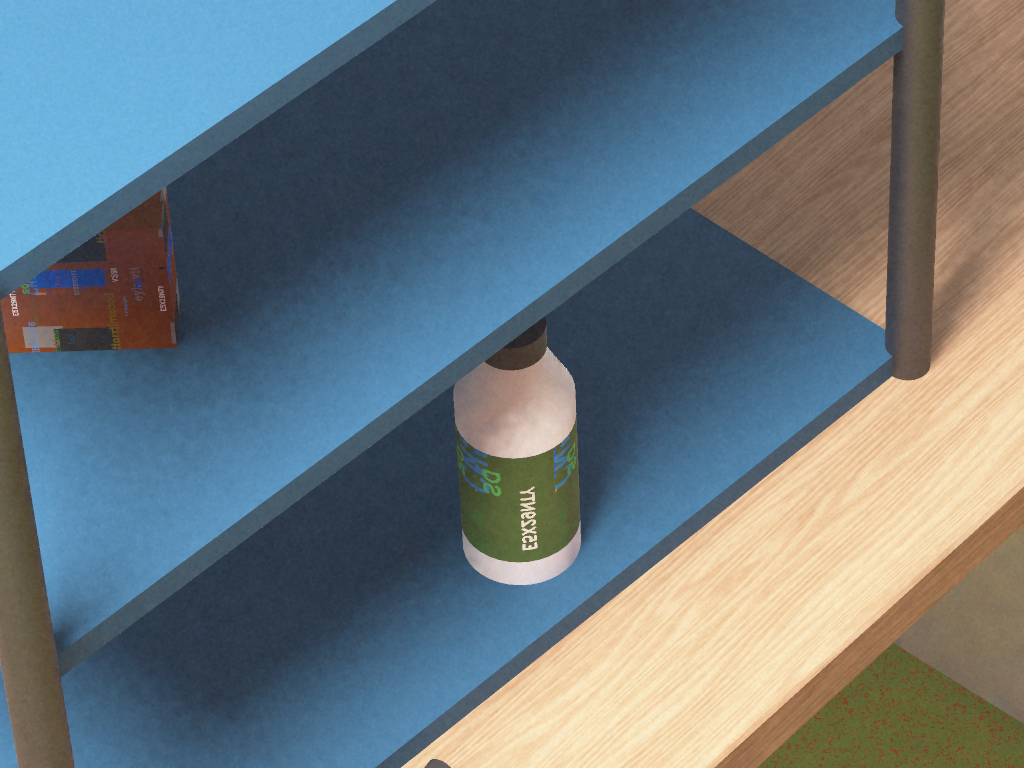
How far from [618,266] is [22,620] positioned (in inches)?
21.41

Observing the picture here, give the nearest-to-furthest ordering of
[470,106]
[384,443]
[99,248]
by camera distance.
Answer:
[99,248]
[470,106]
[384,443]

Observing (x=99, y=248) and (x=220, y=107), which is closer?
(x=220, y=107)

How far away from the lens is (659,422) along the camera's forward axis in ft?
6.901

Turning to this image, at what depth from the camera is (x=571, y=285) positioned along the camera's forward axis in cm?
189.0

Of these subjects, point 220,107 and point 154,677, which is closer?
point 220,107

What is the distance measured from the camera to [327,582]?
2042 mm

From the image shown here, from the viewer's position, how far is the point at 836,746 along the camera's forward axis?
2.949 m

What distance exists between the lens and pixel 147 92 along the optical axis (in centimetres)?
167.0

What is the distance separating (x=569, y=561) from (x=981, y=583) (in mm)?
901

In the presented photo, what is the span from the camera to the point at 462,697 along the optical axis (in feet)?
6.535

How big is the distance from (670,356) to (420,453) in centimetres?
12.9

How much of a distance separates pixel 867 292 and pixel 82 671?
42.6 centimetres

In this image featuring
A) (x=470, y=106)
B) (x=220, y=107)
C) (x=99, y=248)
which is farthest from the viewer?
(x=470, y=106)

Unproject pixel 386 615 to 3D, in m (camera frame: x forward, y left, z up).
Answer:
(2.027, 0.055, -0.102)

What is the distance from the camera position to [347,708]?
1.990 m

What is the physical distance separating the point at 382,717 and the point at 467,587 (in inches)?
3.24

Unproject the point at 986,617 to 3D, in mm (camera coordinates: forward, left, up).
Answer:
(2918, -300, -148)

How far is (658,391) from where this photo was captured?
2.117 m

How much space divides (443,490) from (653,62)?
23.2 cm

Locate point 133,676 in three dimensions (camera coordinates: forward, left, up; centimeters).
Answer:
(200.7, 16.5, -12.7)

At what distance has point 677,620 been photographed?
2036 millimetres
